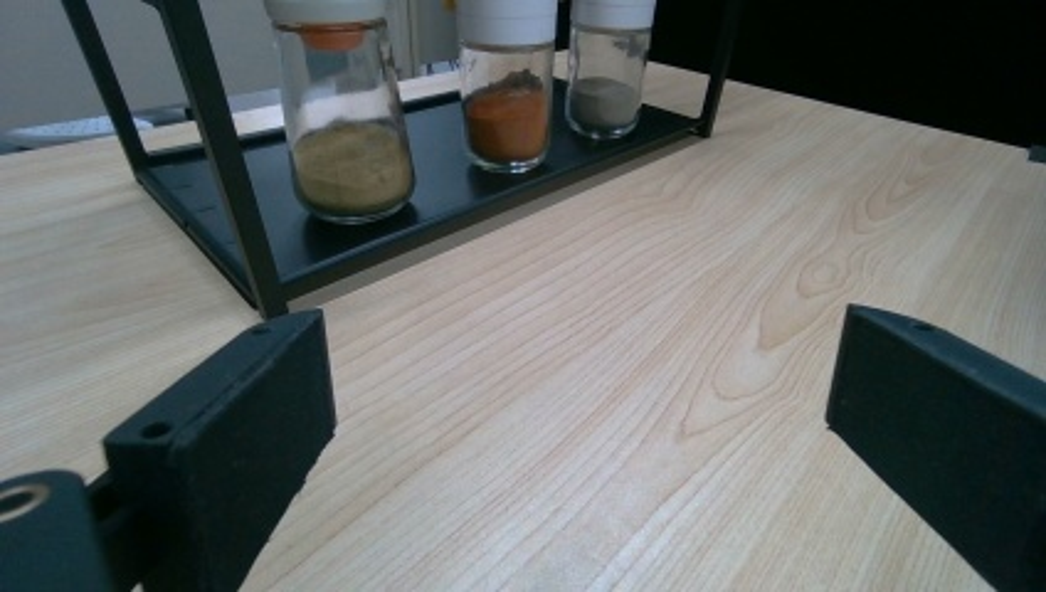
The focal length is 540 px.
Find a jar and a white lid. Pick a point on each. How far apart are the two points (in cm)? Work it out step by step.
Jar: pixel (339, 92), depth ≈ 27.6 cm
White lid: pixel (502, 25), depth ≈ 33.5 cm
Offset in the image plane ≈ 10.4 cm
Depth offset = 33.5 - 27.6 = 5.9 cm
Distance = √(offset in the image plane² + depth offset²) = √(10.4² + 5.9²) = 12.0 cm
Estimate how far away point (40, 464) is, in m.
0.19
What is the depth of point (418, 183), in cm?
36.9
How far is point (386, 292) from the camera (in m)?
0.28
